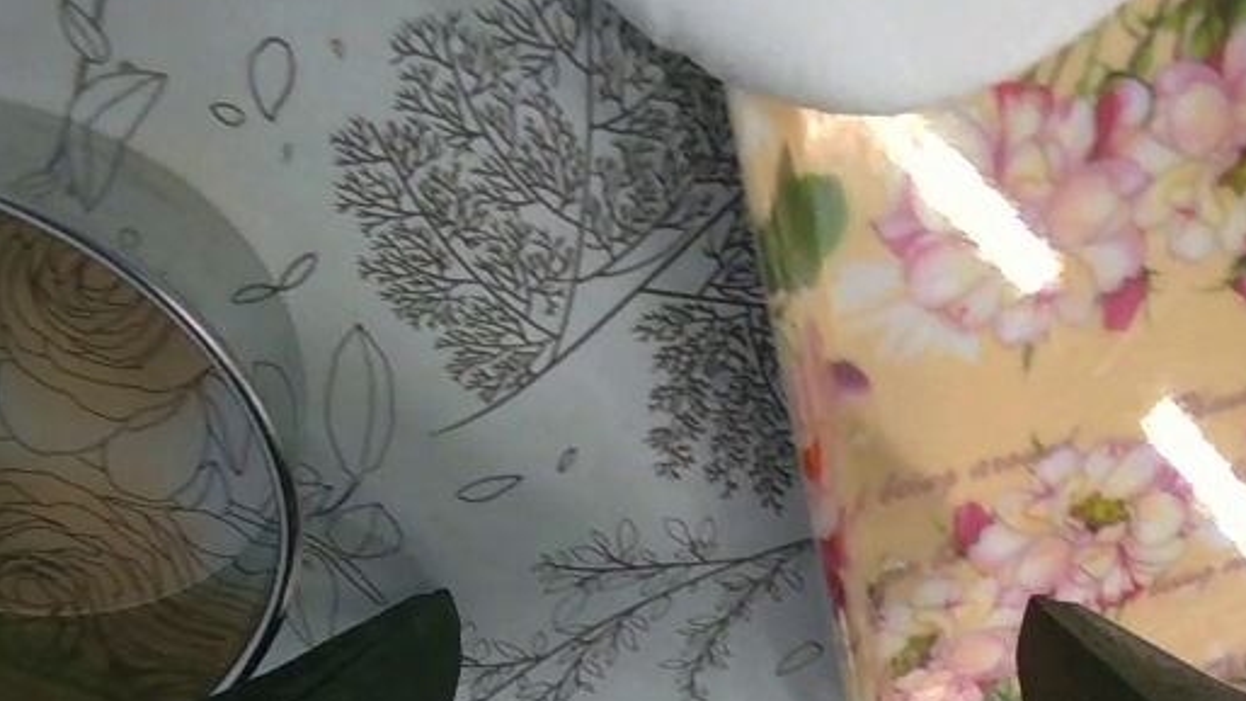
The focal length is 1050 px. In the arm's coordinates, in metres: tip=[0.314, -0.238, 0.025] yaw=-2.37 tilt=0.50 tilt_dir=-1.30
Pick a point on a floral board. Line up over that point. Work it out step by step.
Floral board: pixel (1067, 251)
Where the gripper would land: (716, 578)
Error right in the image ≈ 0.049 m
Error up in the image ≈ 0.049 m
Image right, in the arm's axes = (cos(yaw), sin(yaw)) = (cos(-2.37), sin(-2.37)) = (-0.717, -0.697)
Image up, in the arm's axes = (-sin(yaw), cos(yaw)) = (0.697, -0.717)
Move = error right * image right + error up * image up = 0.049 * (-0.717, -0.697) + 0.049 * (0.697, -0.717) = (-0.001, -0.069) m
New position = tip + move = (0.314, -0.238) + (-0.001, -0.069) = (0.313, -0.307) m
Distance to move = sqrt((-0.001)^2 + (-0.069)^2) = 0.069 m
Lined up already (within 0.02 m)? 0.069 >= 0.02, so no
